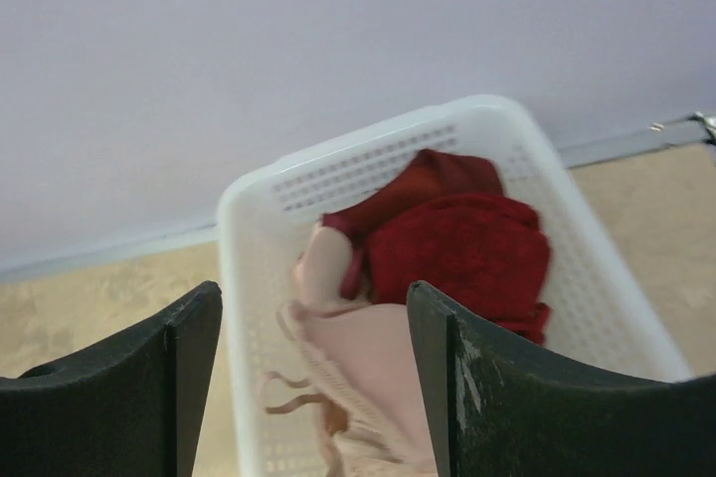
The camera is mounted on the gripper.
**Question:** left/right distance from the fingertips to the white basket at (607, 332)
Don't use digits.
**Answer:** nineteen centimetres right

**Question:** Would the gripper still be short of the white basket after advancing 10 centimetres in the direction it points? (Y/N)
**Answer:** N

**Question:** I need the approach-axis distance from the fingertips to the red garment at (463, 242). Don't use digits.
**Answer:** twelve centimetres

**Question:** Tell me the sideways offset of the red garment at (463, 242) relative to the end effector. Don't use digits.
**Answer:** eleven centimetres right

